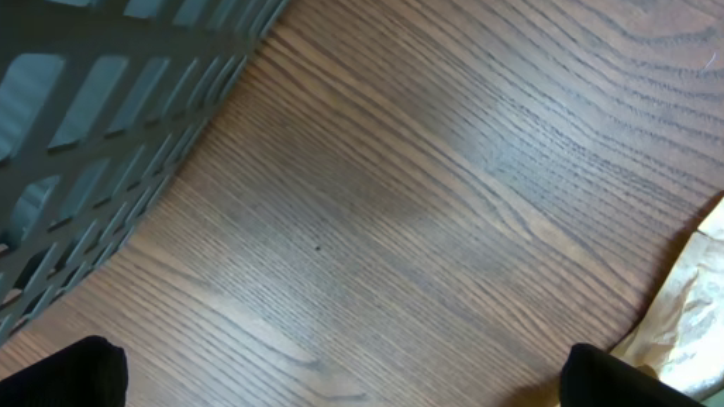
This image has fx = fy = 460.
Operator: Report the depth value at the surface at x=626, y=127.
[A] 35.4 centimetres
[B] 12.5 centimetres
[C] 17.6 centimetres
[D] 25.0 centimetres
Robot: [D]
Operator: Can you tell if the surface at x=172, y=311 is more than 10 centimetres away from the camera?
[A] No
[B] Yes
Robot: [B]
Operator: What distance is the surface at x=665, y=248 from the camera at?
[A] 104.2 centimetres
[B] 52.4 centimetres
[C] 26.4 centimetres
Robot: [C]
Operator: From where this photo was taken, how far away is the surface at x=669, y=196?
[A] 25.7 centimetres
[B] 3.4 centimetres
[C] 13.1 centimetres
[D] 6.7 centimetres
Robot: [A]
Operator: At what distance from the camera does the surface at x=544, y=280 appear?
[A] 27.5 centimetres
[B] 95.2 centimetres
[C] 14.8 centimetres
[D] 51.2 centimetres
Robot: [A]
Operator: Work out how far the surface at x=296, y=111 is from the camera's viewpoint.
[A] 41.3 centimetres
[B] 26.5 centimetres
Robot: [B]
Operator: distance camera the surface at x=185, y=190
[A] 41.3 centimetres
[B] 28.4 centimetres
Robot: [B]
